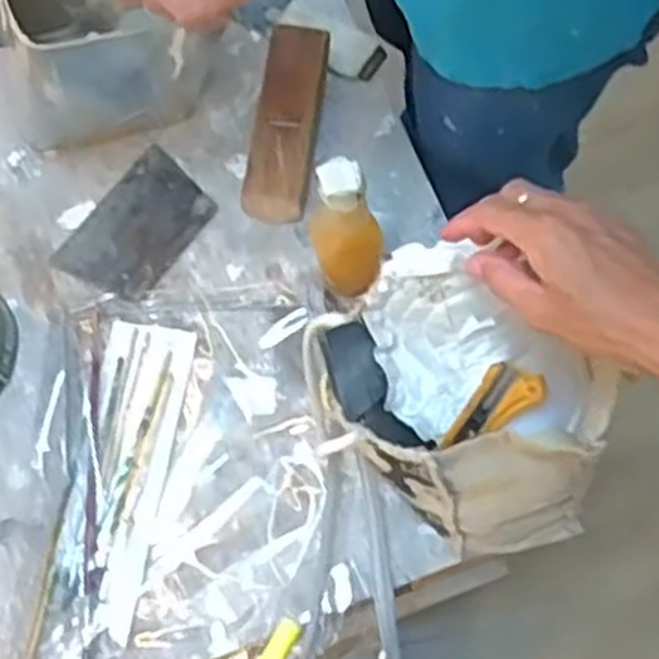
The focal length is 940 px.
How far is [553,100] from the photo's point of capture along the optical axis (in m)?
0.72

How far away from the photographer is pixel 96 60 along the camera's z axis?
0.85 metres

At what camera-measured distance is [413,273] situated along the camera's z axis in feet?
2.16

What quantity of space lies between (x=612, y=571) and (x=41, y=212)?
0.91 metres

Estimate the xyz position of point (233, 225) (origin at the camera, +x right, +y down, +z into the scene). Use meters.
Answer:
(-0.087, -0.094, 0.849)

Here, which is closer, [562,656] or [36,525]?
[36,525]

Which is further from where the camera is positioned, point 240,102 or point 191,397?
point 240,102

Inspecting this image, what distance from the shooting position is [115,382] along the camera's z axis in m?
0.80

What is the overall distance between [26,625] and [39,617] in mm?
11

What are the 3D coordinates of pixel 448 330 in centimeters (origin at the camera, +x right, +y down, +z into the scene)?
(8.6, 0.0, 68.1)

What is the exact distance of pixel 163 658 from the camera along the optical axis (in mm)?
736

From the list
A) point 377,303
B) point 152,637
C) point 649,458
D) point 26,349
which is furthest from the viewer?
point 649,458

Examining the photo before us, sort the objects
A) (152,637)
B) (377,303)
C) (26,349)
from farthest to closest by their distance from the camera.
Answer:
1. (26,349)
2. (152,637)
3. (377,303)

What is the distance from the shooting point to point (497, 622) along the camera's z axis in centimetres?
130.8

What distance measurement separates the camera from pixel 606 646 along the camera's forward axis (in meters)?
1.31

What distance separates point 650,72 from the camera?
4.777 feet

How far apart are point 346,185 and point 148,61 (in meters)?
0.32

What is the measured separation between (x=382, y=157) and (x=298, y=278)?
138mm

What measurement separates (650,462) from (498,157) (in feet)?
2.23

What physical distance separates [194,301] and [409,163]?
0.762 feet

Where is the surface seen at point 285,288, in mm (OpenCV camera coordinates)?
(-38, -36, 820)

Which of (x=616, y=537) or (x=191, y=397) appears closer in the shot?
(x=191, y=397)

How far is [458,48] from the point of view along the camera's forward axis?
684 millimetres
